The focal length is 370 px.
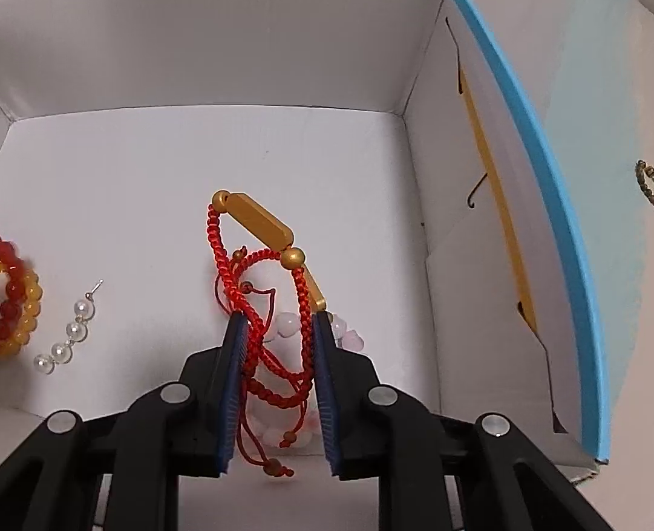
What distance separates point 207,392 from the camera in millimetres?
78

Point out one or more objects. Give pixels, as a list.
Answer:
- striped bedsheet [634, 81]
- brown bead bracelet [651, 185]

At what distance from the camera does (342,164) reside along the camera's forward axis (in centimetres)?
23.3

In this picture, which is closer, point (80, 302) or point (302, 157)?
point (80, 302)

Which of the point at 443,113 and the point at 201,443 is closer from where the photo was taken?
the point at 201,443

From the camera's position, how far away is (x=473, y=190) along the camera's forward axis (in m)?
0.160

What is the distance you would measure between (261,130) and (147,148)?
78 mm

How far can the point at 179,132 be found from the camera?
227 millimetres

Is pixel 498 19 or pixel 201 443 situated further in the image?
pixel 498 19

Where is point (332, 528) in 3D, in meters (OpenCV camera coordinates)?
(0.007, 0.137, 0.159)

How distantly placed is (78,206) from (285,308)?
0.149 meters

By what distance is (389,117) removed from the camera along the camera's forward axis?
252 millimetres

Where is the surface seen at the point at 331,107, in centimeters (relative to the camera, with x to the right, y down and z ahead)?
(0.5, -11.1, 24.9)

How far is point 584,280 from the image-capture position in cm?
9.2

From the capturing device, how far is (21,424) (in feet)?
0.478

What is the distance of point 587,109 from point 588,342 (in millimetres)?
377

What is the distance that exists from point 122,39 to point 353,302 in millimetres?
213

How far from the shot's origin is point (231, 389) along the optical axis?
81 millimetres
